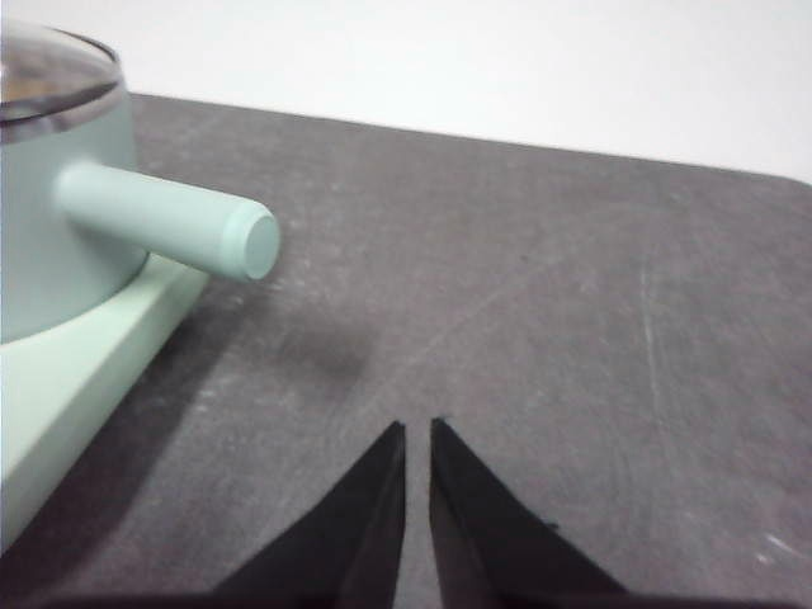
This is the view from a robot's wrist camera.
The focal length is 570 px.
Prompt: From this photo, how wide is the pot handle? Reply in plain English.
Response: The real width of the pot handle is roughly 2.8 cm.

Prompt: the depth at the pot handle? Reply in plain English.
Response: From the lens, the pot handle is about 20.4 cm away.

Prompt: What is the longest measurement of the pot handle? Reply in plain English.
Response: Along its longest axis, the pot handle measures 8.6 cm.

